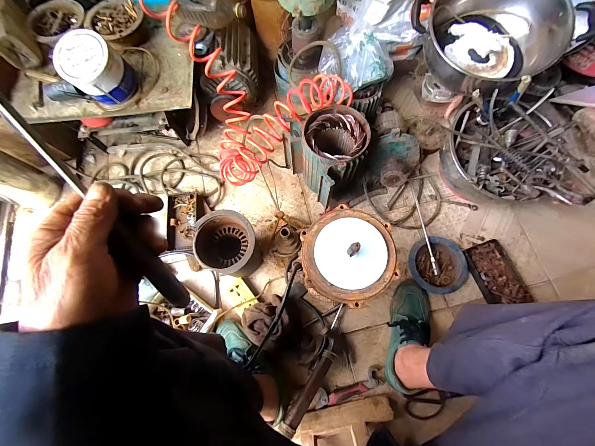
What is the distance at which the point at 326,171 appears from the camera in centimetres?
60.9

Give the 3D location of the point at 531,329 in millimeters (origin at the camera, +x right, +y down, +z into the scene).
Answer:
(302, 138, 326)

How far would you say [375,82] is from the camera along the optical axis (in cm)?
70.6

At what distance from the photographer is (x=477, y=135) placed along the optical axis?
2.440ft

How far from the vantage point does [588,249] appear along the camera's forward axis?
0.734m

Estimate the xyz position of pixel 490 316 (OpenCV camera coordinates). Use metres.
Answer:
(0.342, 0.166, 0.448)

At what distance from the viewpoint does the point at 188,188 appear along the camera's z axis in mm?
809

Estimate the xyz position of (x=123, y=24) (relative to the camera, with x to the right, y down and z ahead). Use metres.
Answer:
(-0.475, -0.542, 0.690)

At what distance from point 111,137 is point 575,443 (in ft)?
4.087

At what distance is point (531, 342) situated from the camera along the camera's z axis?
0.318m

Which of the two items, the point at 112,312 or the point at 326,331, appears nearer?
the point at 112,312

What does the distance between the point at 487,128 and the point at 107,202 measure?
929mm

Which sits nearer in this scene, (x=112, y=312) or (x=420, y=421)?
(x=112, y=312)

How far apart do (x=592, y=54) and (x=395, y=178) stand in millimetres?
763

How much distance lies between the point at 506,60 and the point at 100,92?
42.31 inches

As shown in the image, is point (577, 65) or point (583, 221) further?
point (577, 65)

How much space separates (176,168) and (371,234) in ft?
2.282

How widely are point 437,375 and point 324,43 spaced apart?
34.23 inches

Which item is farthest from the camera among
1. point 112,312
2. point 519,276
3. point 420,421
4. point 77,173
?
point 77,173

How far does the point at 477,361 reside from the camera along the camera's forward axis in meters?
0.387

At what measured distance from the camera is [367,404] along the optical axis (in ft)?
1.976

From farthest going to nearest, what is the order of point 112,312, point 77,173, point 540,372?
point 77,173 > point 540,372 > point 112,312

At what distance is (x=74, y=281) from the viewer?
15.9 centimetres
